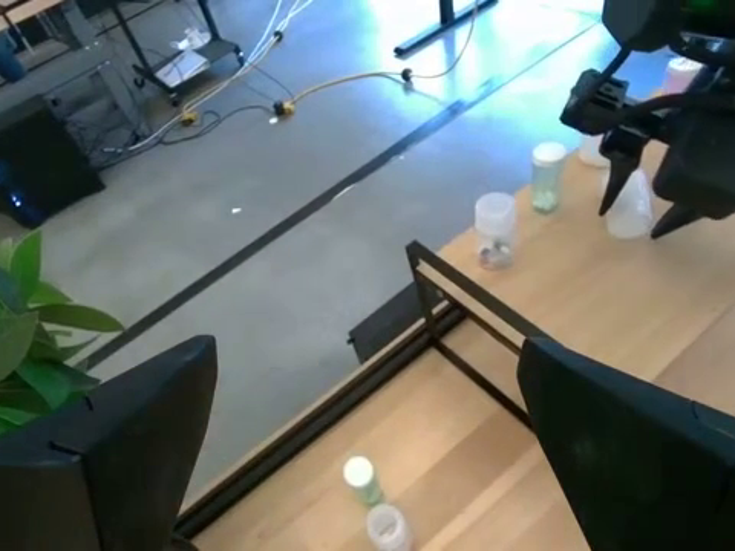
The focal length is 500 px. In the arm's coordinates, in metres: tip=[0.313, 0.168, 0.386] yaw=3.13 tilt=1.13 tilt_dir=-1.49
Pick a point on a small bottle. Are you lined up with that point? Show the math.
Small bottle: at (548, 152)
Going straight down, the gripper lands: below the image
Gap right in the image ≈ 0.152 m
Gap up in the image ≈ 0.307 m
Image right, in the arm's axes = (cos(yaw), sin(yaw)) = (cos(3.13), sin(3.13)) = (-1.000, 0.012)
Image up, in the arm's axes = (-sin(yaw), cos(yaw)) = (-0.012, -1.000)
Move = gap right × image right + gap up × image up = 0.152 × (-1.000, 0.012) + 0.307 × (-0.012, -1.000) = (-0.156, -0.305) m
Goal = tip + move = (0.313, 0.168) + (-0.156, -0.305) = (0.157, -0.137) m
Length of the move = √((-0.156)² + (-0.305)²) = 0.343 m
Lined up (within 0.02 m)? 0.343 ≥ 0.02, so no
